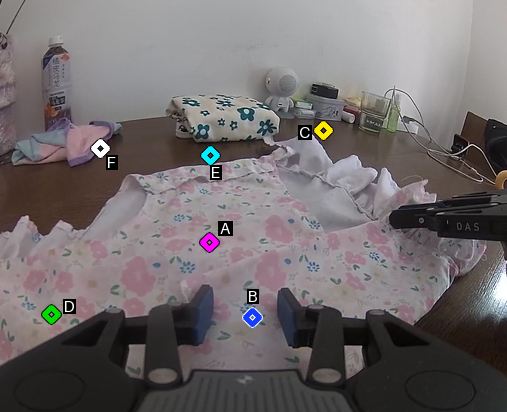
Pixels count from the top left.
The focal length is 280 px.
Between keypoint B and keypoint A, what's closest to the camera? Keypoint B
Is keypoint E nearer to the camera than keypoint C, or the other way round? Keypoint E
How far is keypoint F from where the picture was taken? 0.392 m
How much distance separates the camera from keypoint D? 0.128 m
